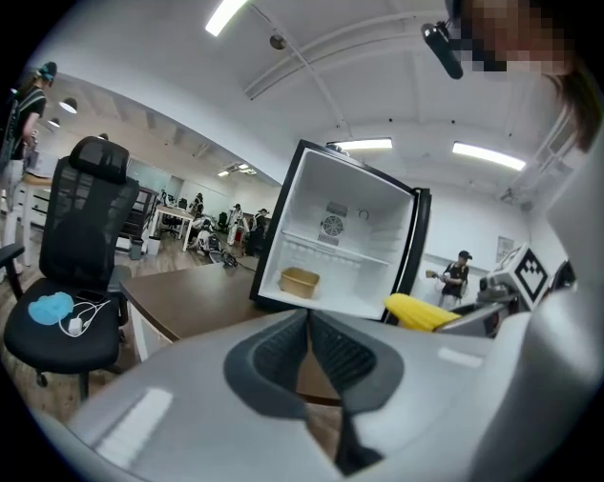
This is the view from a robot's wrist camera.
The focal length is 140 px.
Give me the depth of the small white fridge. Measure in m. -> 0.593 m
